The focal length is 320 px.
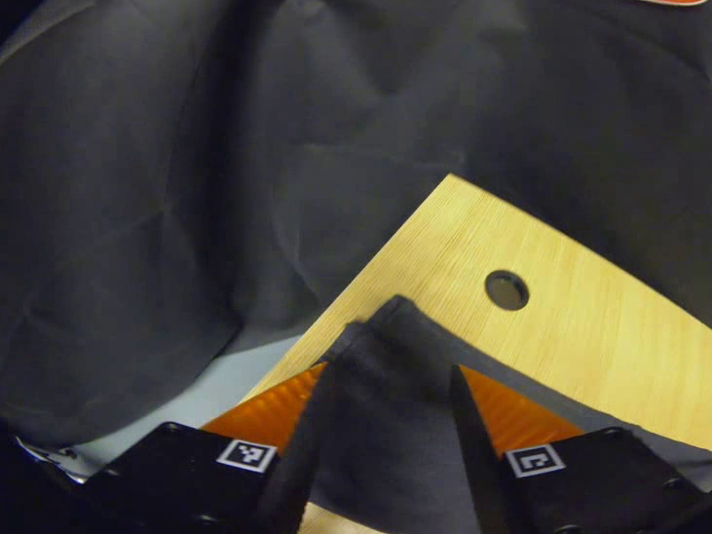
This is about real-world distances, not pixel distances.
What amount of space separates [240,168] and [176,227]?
0.17 m

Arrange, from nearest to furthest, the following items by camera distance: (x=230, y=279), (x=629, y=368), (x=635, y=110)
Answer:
(x=635, y=110) → (x=629, y=368) → (x=230, y=279)

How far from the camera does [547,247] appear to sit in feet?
1.10

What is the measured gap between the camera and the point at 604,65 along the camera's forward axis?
0.18 metres

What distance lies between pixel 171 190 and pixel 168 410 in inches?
36.68

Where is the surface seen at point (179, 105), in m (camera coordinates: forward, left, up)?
(0.348, 0.273, 0.258)

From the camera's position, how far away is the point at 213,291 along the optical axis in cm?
69.8

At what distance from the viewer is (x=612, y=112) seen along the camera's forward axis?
0.687 feet

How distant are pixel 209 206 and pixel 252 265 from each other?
8.49 inches

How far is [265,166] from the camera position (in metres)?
0.50

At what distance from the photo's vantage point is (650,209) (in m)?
0.24

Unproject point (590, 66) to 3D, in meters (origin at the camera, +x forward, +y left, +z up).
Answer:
(0.190, -0.241, 0.239)

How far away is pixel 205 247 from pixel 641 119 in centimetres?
74.4

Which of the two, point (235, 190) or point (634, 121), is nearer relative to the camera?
point (634, 121)

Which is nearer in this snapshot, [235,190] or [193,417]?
[235,190]

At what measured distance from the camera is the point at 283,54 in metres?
0.36

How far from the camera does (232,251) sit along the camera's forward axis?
0.65 meters

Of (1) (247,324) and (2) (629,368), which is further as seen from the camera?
(1) (247,324)

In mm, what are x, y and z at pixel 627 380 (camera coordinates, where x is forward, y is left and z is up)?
(249, -323, -172)

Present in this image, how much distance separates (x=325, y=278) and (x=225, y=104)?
459 millimetres

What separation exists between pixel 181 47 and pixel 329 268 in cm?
55.9

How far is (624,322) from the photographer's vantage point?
288mm

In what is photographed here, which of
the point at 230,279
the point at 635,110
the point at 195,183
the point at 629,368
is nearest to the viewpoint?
the point at 635,110
